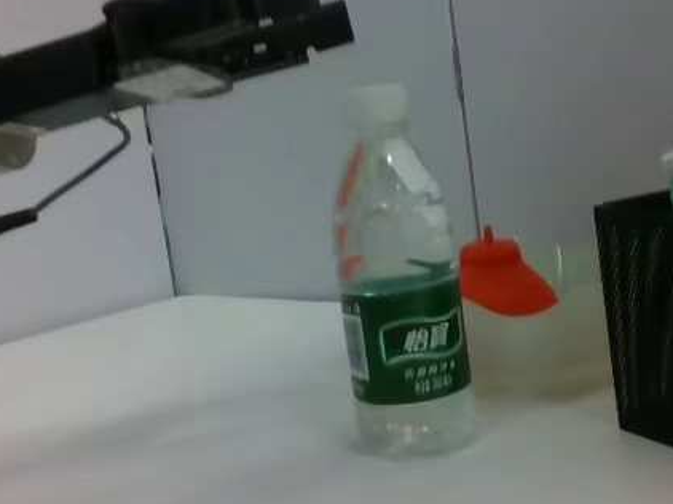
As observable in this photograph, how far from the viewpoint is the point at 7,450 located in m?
0.57

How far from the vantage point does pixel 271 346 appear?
74.5cm

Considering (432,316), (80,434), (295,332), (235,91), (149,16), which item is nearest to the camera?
(149,16)

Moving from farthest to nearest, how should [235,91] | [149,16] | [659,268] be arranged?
[235,91], [659,268], [149,16]

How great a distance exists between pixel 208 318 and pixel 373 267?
0.46 meters

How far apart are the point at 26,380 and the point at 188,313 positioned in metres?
0.21

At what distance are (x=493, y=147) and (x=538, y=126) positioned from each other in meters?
0.04

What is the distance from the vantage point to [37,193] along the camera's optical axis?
0.95m

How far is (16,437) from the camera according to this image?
1.960ft

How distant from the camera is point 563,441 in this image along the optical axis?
1.484 ft

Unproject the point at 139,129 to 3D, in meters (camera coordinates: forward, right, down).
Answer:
(1.027, -0.204, -0.128)

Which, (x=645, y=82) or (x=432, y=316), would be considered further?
(x=645, y=82)

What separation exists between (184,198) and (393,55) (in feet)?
1.07

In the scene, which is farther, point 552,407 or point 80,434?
point 80,434

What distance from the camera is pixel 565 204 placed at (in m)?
0.70

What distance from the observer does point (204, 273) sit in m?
1.02

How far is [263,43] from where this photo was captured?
382mm

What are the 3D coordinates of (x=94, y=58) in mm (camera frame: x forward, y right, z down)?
(371, -90, -73)

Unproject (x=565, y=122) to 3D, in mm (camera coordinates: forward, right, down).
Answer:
(685, 165, -94)

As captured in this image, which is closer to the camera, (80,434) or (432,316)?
(432,316)

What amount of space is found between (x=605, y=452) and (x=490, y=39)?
38.2cm

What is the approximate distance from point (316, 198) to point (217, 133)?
0.14 meters

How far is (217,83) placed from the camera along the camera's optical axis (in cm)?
39.1
